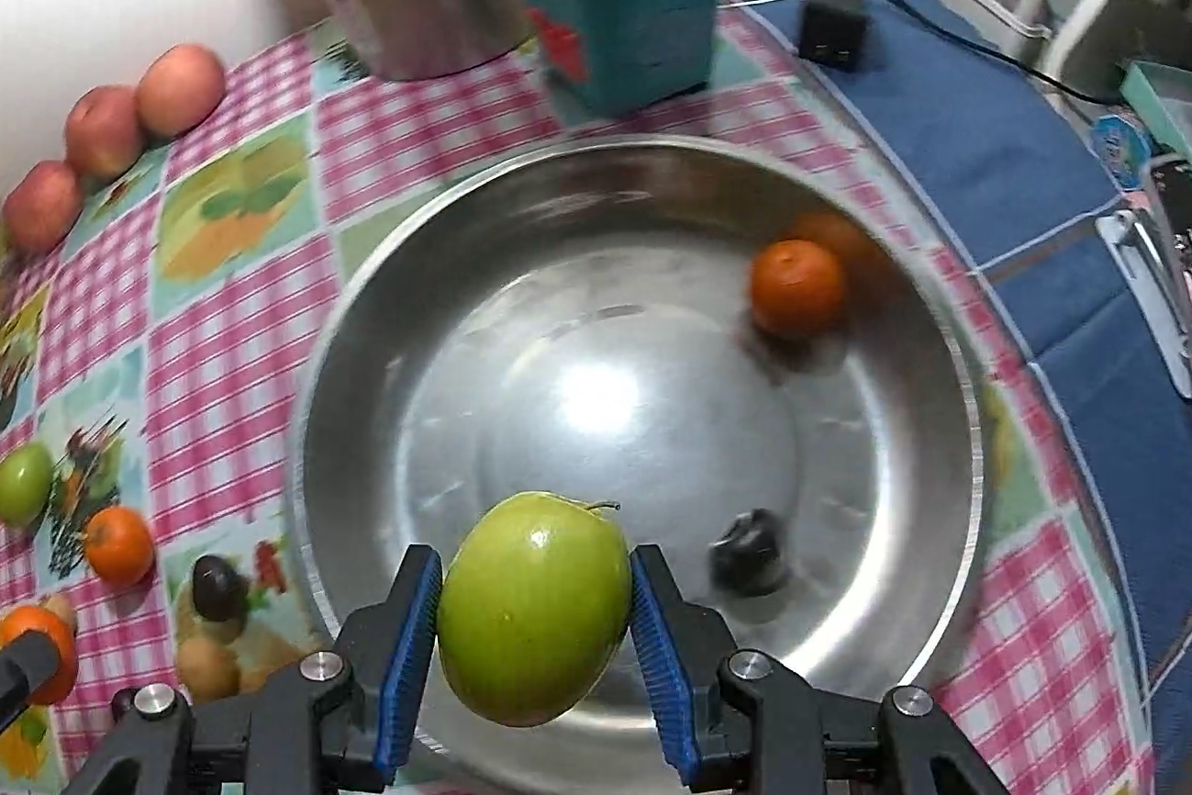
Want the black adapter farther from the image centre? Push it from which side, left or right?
Left.

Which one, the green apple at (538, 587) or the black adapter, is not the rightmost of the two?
The green apple.

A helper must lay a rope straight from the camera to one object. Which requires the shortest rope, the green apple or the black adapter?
The green apple.

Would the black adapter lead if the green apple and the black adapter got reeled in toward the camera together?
No.

